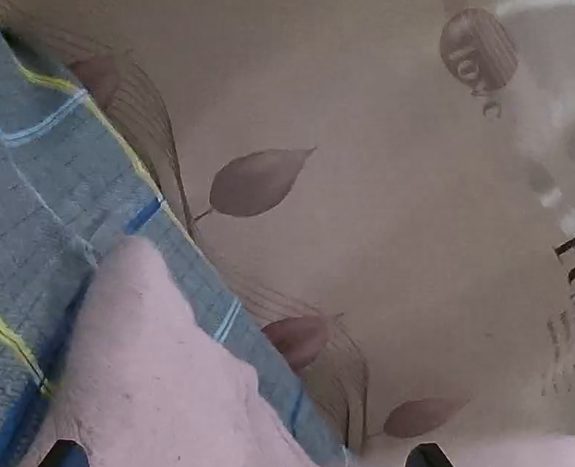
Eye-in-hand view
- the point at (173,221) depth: 35.9 cm.
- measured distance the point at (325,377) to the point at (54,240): 29.5 cm.
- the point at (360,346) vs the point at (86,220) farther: The point at (360,346).
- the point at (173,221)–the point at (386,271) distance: 18.9 cm.
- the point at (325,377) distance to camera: 42.8 cm.
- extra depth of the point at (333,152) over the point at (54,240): 15.6 cm.
